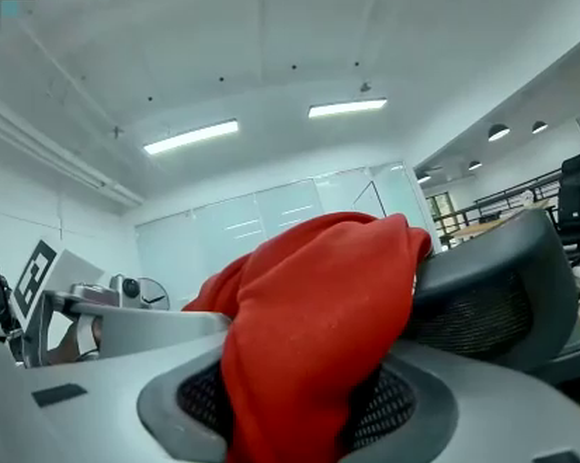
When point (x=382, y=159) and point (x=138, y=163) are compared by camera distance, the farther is point (x=382, y=159).
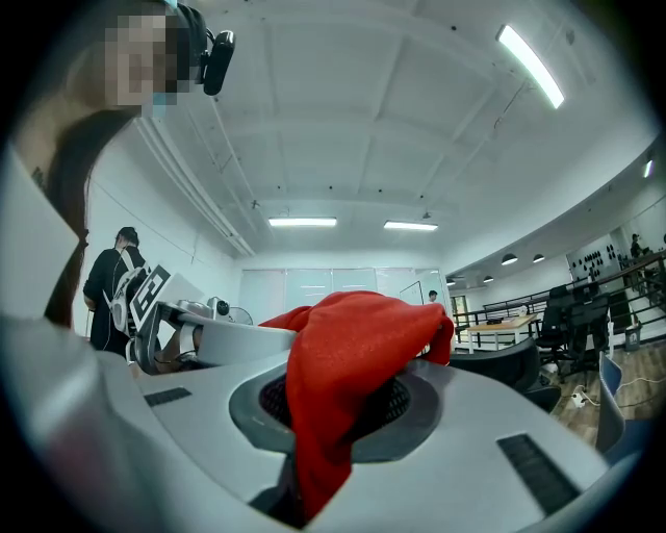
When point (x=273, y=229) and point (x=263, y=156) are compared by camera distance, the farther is point (x=273, y=229).
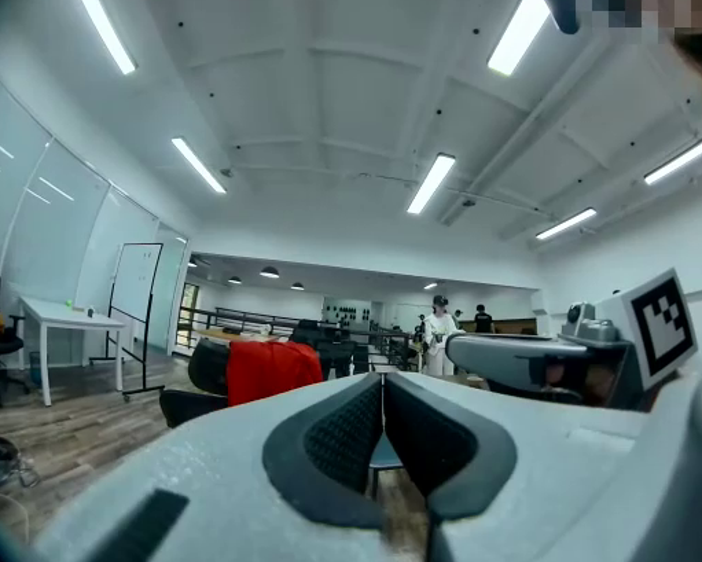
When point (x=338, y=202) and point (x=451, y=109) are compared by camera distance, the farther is point (x=338, y=202).
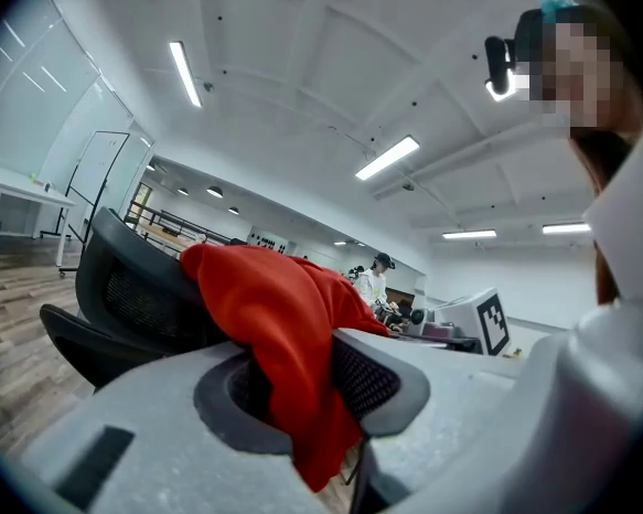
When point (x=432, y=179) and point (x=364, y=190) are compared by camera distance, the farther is point (x=364, y=190).
